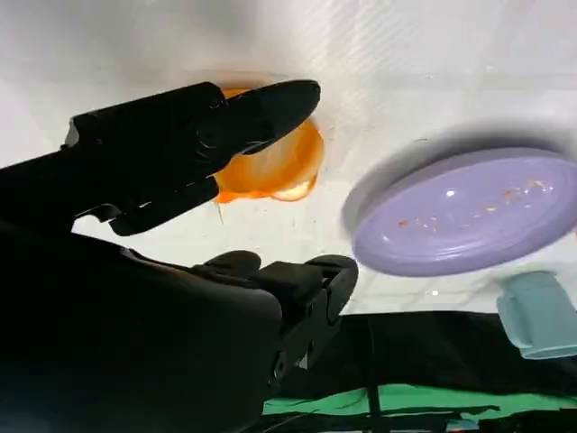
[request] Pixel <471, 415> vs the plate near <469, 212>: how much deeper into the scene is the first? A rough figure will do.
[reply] 839mm.
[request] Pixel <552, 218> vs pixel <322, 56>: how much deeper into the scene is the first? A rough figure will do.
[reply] 129mm.
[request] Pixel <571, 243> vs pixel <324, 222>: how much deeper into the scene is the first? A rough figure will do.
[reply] 58mm.
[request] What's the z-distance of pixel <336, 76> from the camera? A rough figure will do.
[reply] 199mm.
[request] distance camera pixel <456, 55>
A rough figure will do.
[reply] 190mm.
